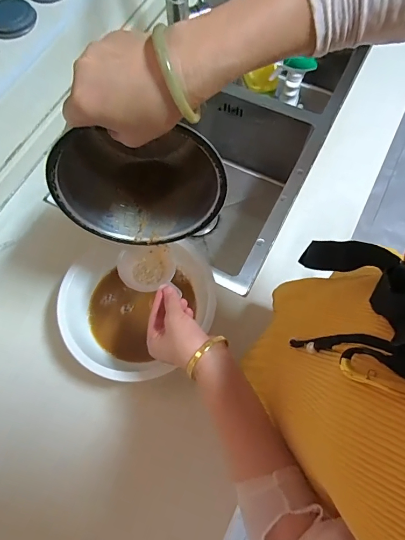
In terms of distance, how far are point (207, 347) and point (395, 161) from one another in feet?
5.04

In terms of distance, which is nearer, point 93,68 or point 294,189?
point 93,68

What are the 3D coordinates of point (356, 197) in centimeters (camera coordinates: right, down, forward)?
(27.5, -12.9, 66.5)

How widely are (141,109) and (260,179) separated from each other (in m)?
0.69

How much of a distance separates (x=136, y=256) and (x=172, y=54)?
10.49 inches

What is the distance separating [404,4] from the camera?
23.6 cm

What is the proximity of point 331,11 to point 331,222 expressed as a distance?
17.75 inches

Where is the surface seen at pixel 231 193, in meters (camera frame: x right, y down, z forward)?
(0.070, -0.184, 0.893)

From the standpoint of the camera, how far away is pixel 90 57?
0.26 meters

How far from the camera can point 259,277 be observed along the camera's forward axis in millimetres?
614

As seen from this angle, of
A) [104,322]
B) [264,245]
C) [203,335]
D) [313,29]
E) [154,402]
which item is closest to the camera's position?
[313,29]

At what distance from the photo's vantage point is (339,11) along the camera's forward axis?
0.782 ft

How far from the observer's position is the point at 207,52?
9.72 inches

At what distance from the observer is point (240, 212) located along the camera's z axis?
0.89 m

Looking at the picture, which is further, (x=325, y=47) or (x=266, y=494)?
(x=266, y=494)

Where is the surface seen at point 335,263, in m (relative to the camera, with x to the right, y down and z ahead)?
(0.128, -0.006, 0.356)

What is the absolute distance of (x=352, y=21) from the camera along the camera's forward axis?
24.5 cm

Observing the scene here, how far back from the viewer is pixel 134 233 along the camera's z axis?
44.4 centimetres

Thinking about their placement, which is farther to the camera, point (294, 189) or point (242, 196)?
point (242, 196)

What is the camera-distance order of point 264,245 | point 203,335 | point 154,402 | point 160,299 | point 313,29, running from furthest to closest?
point 154,402 → point 264,245 → point 160,299 → point 203,335 → point 313,29

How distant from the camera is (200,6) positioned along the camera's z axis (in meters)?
0.76

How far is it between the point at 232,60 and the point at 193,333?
0.25 metres

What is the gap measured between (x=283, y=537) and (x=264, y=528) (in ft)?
0.05
